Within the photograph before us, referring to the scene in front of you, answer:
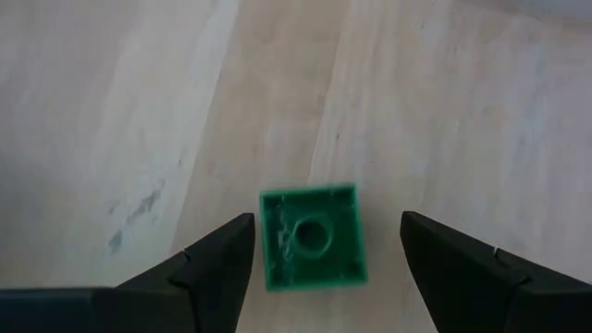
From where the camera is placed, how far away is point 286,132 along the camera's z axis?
0.413 feet

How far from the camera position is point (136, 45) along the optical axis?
135mm

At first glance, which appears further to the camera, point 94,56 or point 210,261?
point 94,56

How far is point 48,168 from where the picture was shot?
0.127 metres

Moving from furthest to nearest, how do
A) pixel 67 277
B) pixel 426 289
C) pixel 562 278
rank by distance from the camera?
pixel 67 277, pixel 426 289, pixel 562 278

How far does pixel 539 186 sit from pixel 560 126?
0.089 feet

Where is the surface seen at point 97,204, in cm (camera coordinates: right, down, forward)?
(-8.4, 1.5, 12.4)

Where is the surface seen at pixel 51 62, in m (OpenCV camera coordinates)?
(-0.113, -0.049, 0.135)

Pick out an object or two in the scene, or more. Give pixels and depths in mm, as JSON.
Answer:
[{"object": "small green brick", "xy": [312, 237], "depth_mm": 100}]

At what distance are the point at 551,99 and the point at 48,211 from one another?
0.216m

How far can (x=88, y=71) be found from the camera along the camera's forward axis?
0.134m

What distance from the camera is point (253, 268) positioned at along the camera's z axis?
118 mm

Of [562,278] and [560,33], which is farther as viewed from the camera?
[560,33]

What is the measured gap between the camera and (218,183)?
0.124m

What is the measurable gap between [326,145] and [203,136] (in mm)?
52

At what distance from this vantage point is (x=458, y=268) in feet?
0.243

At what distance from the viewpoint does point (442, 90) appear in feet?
0.413

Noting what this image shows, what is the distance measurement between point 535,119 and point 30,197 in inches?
8.42
